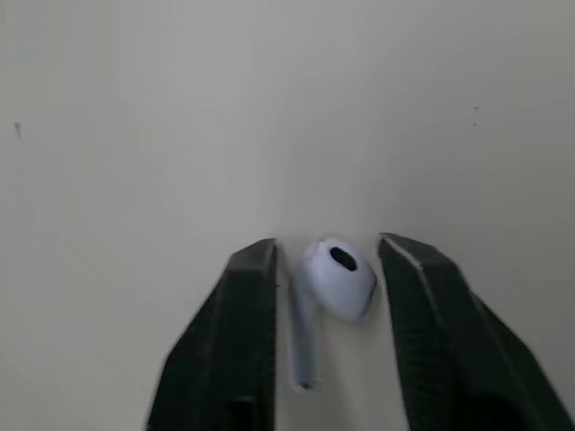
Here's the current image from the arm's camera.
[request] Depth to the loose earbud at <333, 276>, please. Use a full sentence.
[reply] The loose earbud at <333, 276> has a depth from the camera of 0.099 m.
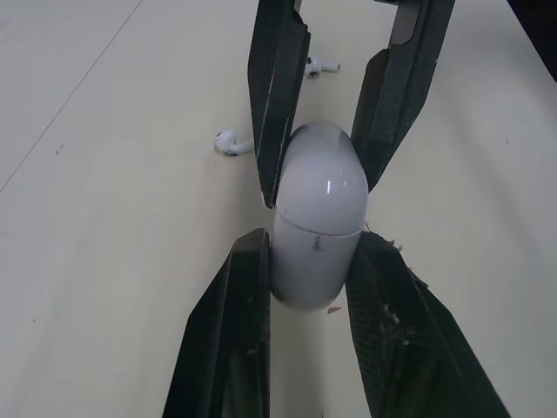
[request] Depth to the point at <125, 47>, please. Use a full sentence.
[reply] The point at <125, 47> has a depth from the camera of 0.348 m.
